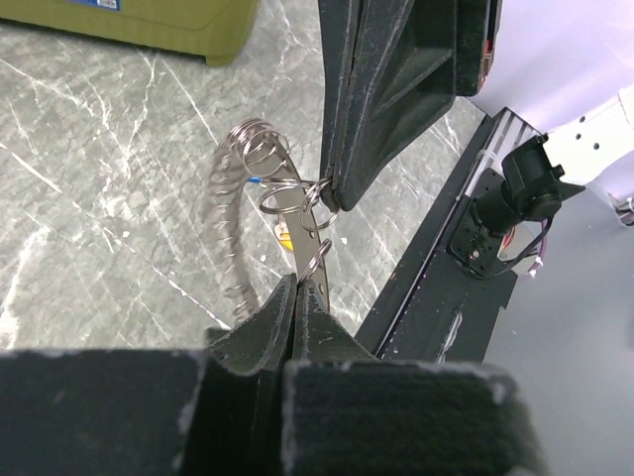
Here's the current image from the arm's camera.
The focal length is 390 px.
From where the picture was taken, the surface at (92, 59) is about 46.5 cm away.
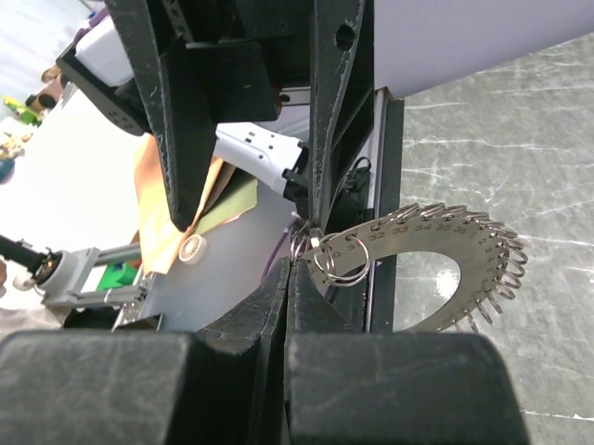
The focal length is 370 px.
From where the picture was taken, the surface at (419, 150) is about 57.5 cm away.
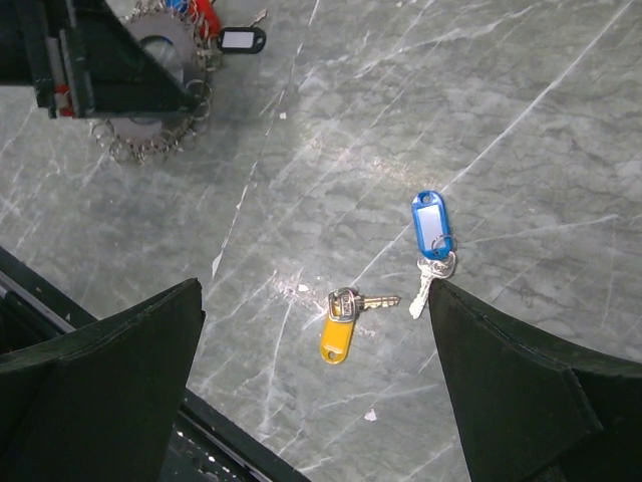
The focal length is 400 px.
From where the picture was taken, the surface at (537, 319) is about 24.9 cm away.
